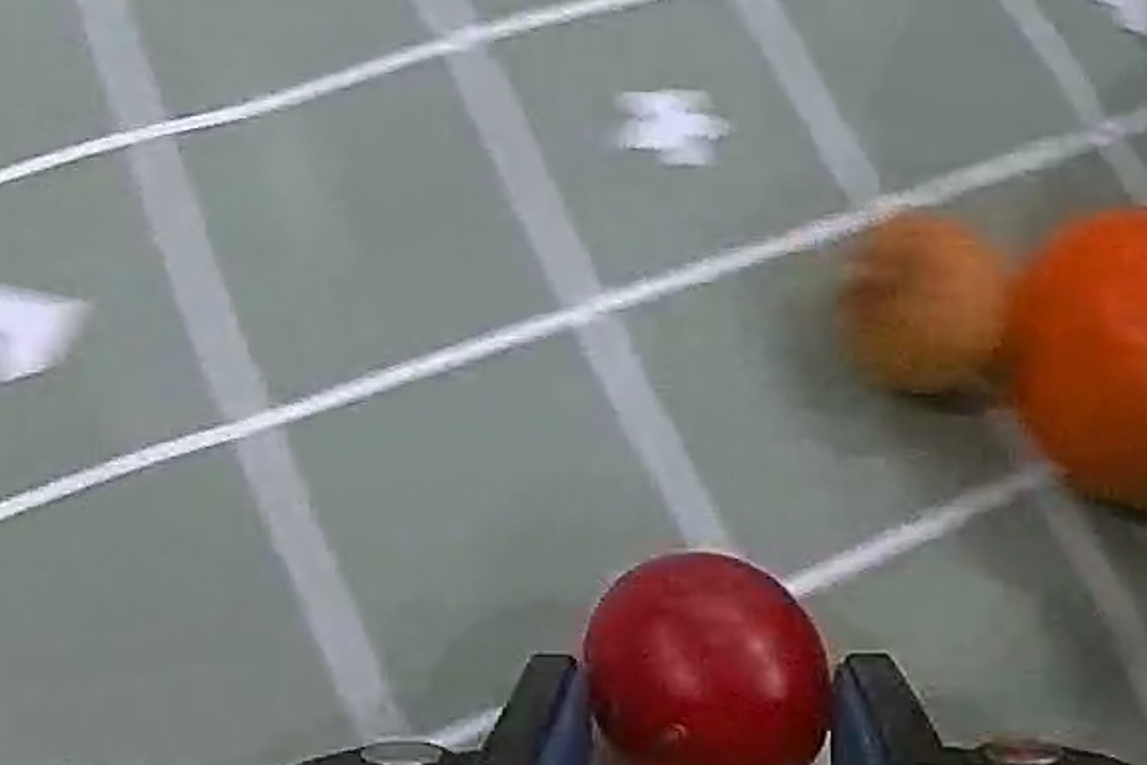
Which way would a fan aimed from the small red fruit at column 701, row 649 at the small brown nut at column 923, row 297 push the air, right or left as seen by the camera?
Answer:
right
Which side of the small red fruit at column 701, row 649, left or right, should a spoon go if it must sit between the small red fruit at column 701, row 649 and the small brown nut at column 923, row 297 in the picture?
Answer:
right
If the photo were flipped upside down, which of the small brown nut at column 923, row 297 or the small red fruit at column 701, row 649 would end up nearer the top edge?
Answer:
the small red fruit
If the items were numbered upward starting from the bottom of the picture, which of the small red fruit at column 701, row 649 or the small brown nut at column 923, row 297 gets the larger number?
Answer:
the small brown nut
